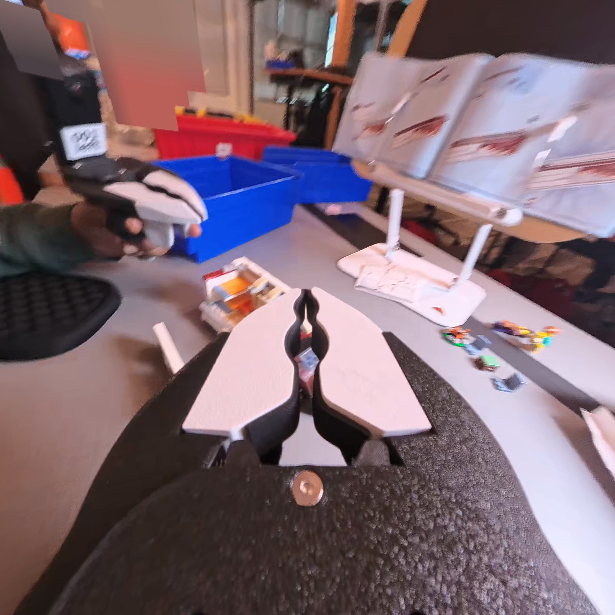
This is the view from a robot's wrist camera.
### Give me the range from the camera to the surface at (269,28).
494 cm

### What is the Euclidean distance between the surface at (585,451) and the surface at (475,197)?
28 cm

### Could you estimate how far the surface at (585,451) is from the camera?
25 cm

